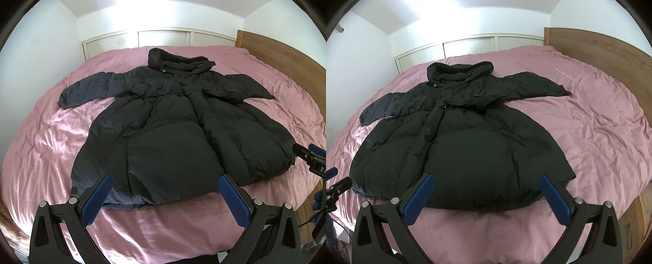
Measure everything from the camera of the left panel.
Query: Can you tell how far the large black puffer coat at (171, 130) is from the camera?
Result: 26.5 cm
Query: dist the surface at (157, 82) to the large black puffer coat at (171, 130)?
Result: 24.3 cm
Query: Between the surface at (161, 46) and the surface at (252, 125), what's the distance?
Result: 138.0 cm
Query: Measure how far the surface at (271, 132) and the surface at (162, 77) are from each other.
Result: 48.8 cm
